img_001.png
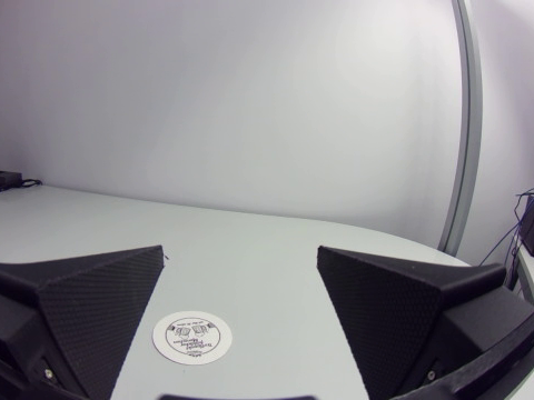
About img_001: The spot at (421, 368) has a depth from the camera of 5 centimeters.
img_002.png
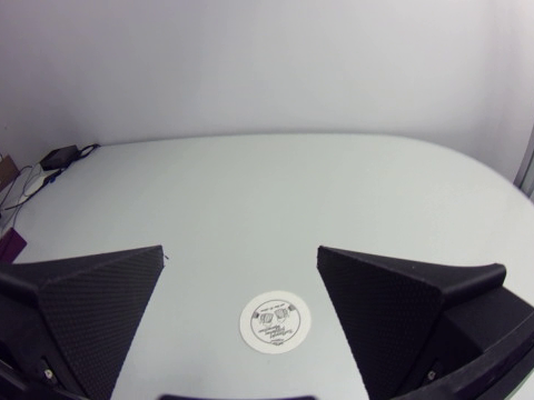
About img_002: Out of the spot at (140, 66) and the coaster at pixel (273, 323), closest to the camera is the coaster at pixel (273, 323).
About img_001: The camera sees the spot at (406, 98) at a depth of 70 centimeters.
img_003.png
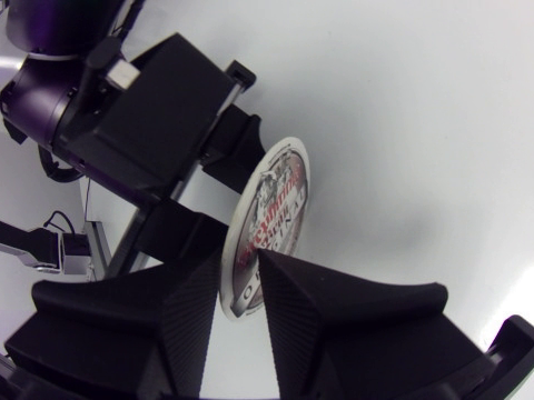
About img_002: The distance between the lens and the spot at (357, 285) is 8 centimeters.
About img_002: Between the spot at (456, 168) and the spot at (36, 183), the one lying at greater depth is the spot at (36, 183).
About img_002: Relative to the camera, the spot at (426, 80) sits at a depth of 52 centimeters.
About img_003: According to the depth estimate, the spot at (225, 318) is 22 centimeters from the camera.
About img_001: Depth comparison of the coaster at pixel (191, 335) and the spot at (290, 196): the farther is the spot at (290, 196).
